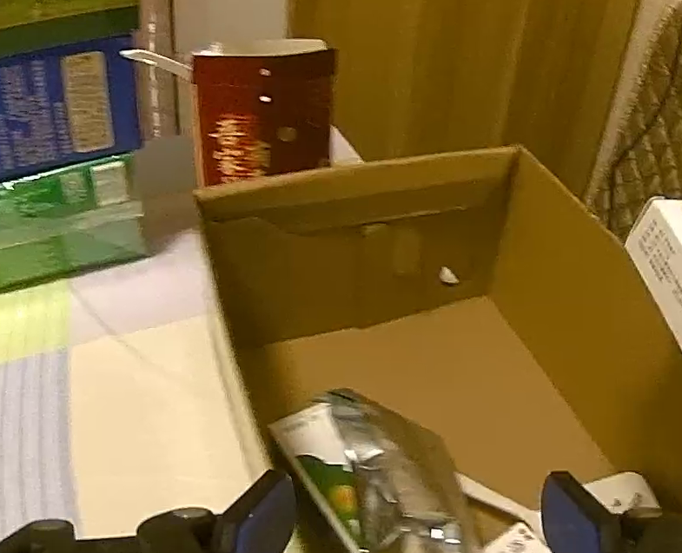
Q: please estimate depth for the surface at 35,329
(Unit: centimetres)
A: 44.5
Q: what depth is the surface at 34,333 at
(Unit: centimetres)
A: 44.3
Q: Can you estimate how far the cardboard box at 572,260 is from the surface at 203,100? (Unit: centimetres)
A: 26.8
